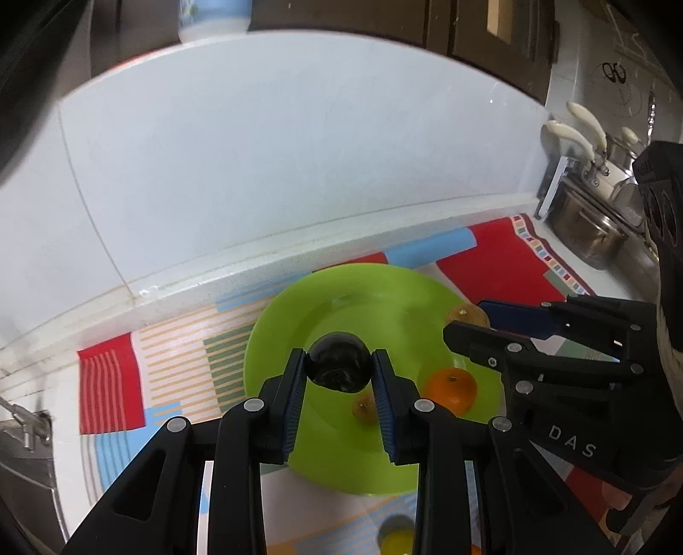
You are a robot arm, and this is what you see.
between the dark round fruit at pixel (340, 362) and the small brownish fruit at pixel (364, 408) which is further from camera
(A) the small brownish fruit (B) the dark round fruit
(A) the small brownish fruit
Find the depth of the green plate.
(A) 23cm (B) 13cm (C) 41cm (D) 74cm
(A) 23cm
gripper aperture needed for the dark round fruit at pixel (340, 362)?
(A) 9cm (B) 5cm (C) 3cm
(C) 3cm
